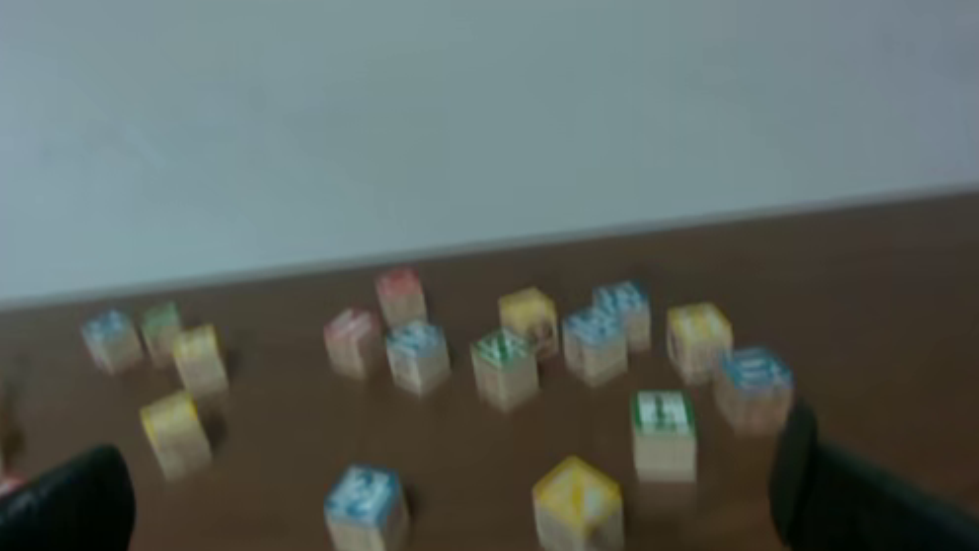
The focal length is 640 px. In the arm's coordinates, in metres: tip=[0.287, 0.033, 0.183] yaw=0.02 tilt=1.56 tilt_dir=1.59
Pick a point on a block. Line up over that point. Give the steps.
Block: pixel (579, 518)
Where the gripper would land: below the image
Offset right in the image ≈ 0.033 m
Offset up in the image ≈ 0.140 m
Image right, in the arm's axes = (cos(yaw), sin(yaw)) = (cos(0.02), sin(0.02)) = (1.000, 0.020)
Image up, in the arm's axes = (-sin(yaw), cos(yaw)) = (-0.020, 1.000)
Move = offset right × image right + offset up × image up = 0.033 × (1.000, 0.020) + 0.140 × (-0.020, 1.000) = (0.030, 0.141) m
New position = tip + move = (0.287, 0.033) + (0.030, 0.141) = (0.317, 0.174) m
Length of the move = √(0.030² + 0.141²) = 0.144 m
Lined up to begin with (within 0.02 m)? 0.144 ≥ 0.02, so no
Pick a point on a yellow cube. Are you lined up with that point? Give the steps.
Yellow cube: pixel (526, 309)
Where the gripper would land: below the image
Offset right in the image ≈ 0.030 m
Offset up in the image ≈ 0.320 m
Image right, in the arm's axes = (cos(yaw), sin(yaw)) = (cos(0.02), sin(0.02)) = (1.000, 0.020)
Image up, in the arm's axes = (-sin(yaw), cos(yaw)) = (-0.020, 1.000)
Move = offset right × image right + offset up × image up = 0.030 × (1.000, 0.020) + 0.320 × (-0.020, 1.000) = (0.024, 0.321) m
New position = tip + move = (0.287, 0.033) + (0.024, 0.321) = (0.311, 0.354) m
Length of the move = √(0.024² + 0.321²) = 0.322 m
Lined up (within 0.02 m)? 0.322 ≥ 0.02, so no
